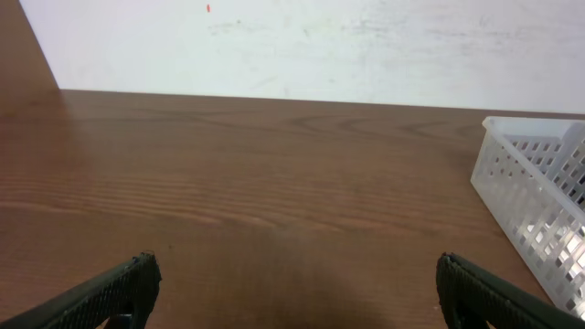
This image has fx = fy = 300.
find the forward offset of the white basket at [535, 210] from the fingertips along the gripper's axis
Answer in mm. Just the number.
157
How much left-right adjustment before the fingers are lined up with the white basket at [535, 210]? Answer in mm. Just the number. Use signs: + is right.
225
